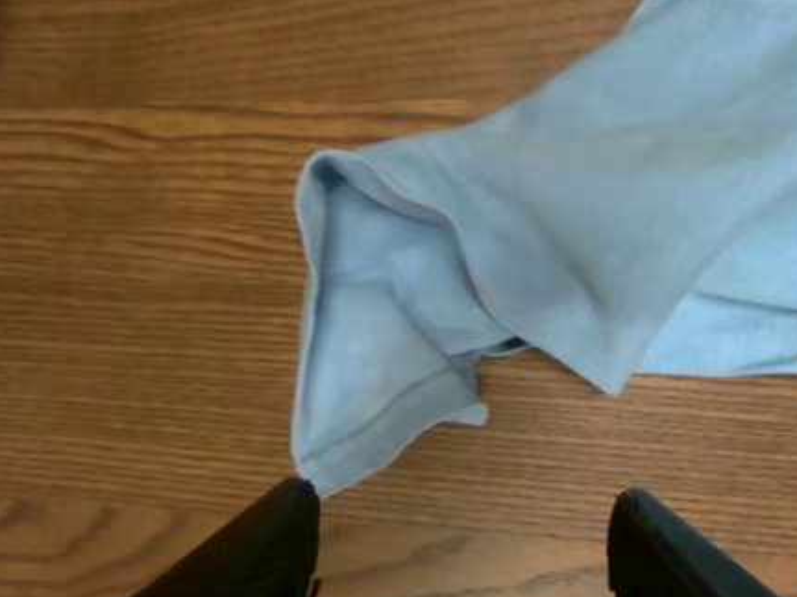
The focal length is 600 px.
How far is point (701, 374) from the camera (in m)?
0.211
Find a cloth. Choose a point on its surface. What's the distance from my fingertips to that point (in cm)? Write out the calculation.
Where the fingertips would meet: at (462, 511), depth ≈ 9.5 cm
Cloth: at (755, 204), depth ≈ 18.2 cm
Ahead = object depth − fingertip depth = 18.2 − 9.5 = 8.7 cm
Right of the fingertips ≈ 8.8 cm
Down from the fingertips ≈ -6.3 cm
Distance = √(ahead² + right² + down²) = √(8.7² + 8.8² + (-6.3)²) = 13.9 cm
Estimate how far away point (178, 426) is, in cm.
23.6
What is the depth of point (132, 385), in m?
0.238
